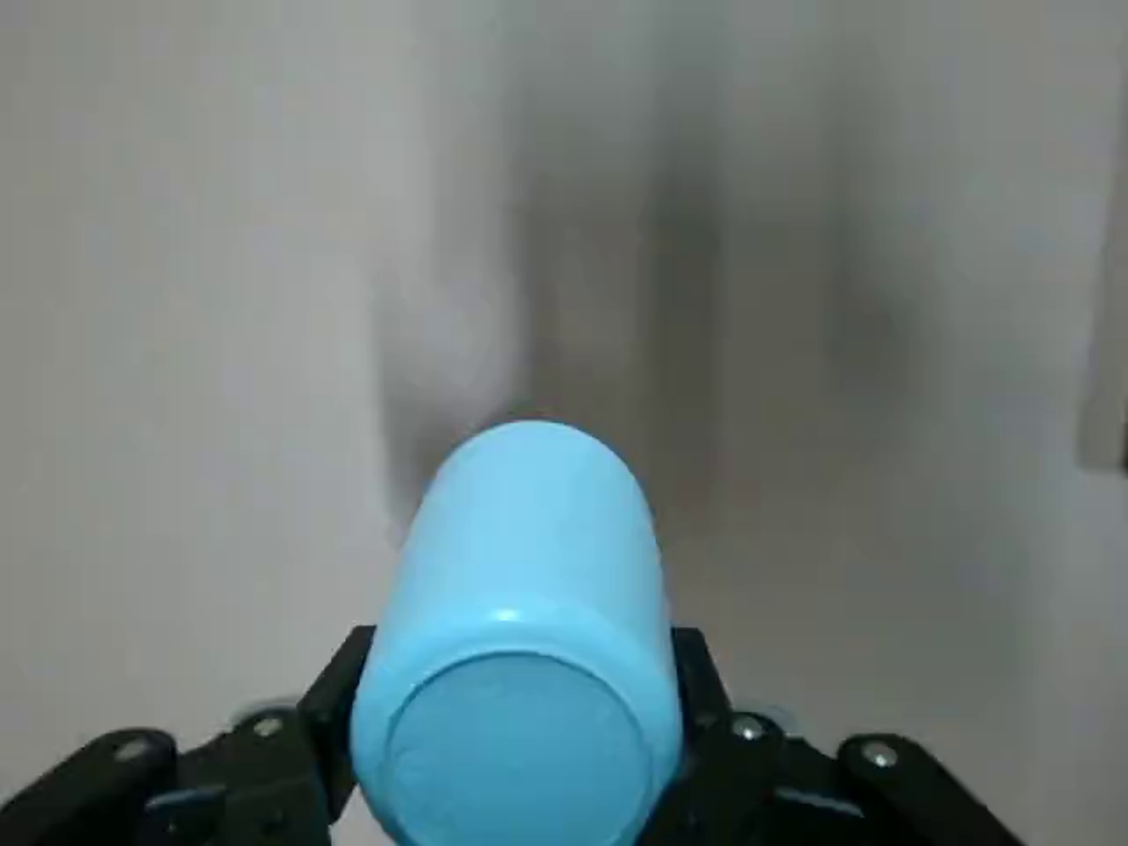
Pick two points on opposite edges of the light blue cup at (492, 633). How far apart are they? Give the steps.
Actual size: about 5.1 cm
Edge pixels: (378, 633), (668, 633)
Apparent size = 668 - 378 = 290 px
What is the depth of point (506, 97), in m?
0.21
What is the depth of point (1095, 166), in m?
0.21
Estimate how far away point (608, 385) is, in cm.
22.8
